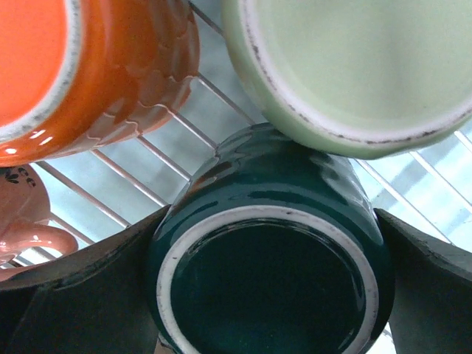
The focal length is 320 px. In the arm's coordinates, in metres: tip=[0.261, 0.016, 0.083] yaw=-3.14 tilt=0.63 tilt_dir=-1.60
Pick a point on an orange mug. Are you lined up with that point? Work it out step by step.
Orange mug: at (114, 74)
Going straight down, the gripper lands at: (277, 216)
Gap right in the picture ≈ -0.044 m
Gap up in the picture ≈ 0.061 m
Picture right, in the arm's axes = (cos(yaw), sin(yaw)) = (cos(-3.14), sin(-3.14)) = (-1.000, -0.002)
Picture up, in the arm's axes = (-sin(yaw), cos(yaw)) = (0.002, -1.000)
Move = gap right · picture right + gap up · picture up = -0.044 · (-1.000, -0.002) + 0.061 · (0.002, -1.000) = (0.044, -0.061) m
Target = tip + move = (0.261, 0.016) + (0.044, -0.061) = (0.305, -0.045) m
Length of the move = √(0.044² + (-0.061)²) = 0.075 m
Lined up (within 0.02 m)? 0.075 ≥ 0.02, so no
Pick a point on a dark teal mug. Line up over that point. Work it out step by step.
Dark teal mug: at (268, 295)
Going straight down, the gripper lands at: (277, 216)
Gap right in the picture ≈ -0.003 m
Gap up in the picture ≈ -0.002 m
Picture right, in the arm's axes = (cos(yaw), sin(yaw)) = (cos(-3.14), sin(-3.14)) = (-1.000, -0.002)
Picture up, in the arm's axes = (-sin(yaw), cos(yaw)) = (0.002, -1.000)
Move = gap right · picture right + gap up · picture up = -0.003 · (-1.000, -0.002) + (-0.002) · (0.002, -1.000) = (0.003, 0.002) m
Target = tip + move = (0.261, 0.016) + (0.003, 0.002) = (0.264, 0.018) m
Length of the move = √(0.003² + 0.002²) = 0.004 m
Lined up before the move (within 0.02 m)? 0.004 < 0.02, so yes
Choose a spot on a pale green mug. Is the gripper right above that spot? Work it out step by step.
Pale green mug: at (379, 59)
Going straight down, the gripper lands at: (277, 216)
Gap right in the picture ≈ 0.025 m
Gap up in the picture ≈ 0.063 m
Picture right, in the arm's axes = (cos(yaw), sin(yaw)) = (cos(-3.14), sin(-3.14)) = (-1.000, -0.002)
Picture up, in the arm's axes = (-sin(yaw), cos(yaw)) = (0.002, -1.000)
Move = gap right · picture right + gap up · picture up = 0.025 · (-1.000, -0.002) + 0.063 · (0.002, -1.000) = (-0.025, -0.063) m
Target = tip + move = (0.261, 0.016) + (-0.025, -0.063) = (0.236, -0.047) m
Length of the move = √((-0.025)² + (-0.063)²) = 0.068 m
Lined up (within 0.02 m)? 0.068 ≥ 0.02, so no
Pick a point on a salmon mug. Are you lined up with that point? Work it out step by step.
Salmon mug: at (3, 221)
Going straight down, the gripper lands at: (277, 216)
Gap right in the picture ≈ -0.129 m
Gap up in the picture ≈ -0.002 m
Picture right, in the arm's axes = (cos(yaw), sin(yaw)) = (cos(-3.14), sin(-3.14)) = (-1.000, -0.002)
Picture up, in the arm's axes = (-sin(yaw), cos(yaw)) = (0.002, -1.000)
Move = gap right · picture right + gap up · picture up = -0.129 · (-1.000, -0.002) + (-0.002) · (0.002, -1.000) = (0.129, 0.002) m
Target = tip + move = (0.261, 0.016) + (0.129, 0.002) = (0.390, 0.018) m
Length of the move = √(0.129² + 0.002²) = 0.129 m
Lined up (within 0.02 m)? 0.129 ≥ 0.02, so no
